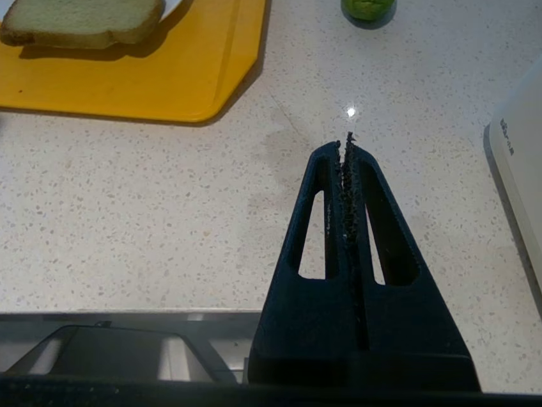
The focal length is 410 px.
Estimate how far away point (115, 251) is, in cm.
32.0
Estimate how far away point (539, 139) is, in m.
0.304
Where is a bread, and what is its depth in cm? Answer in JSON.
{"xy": [76, 11], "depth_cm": 39.0}
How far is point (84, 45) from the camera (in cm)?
38.3
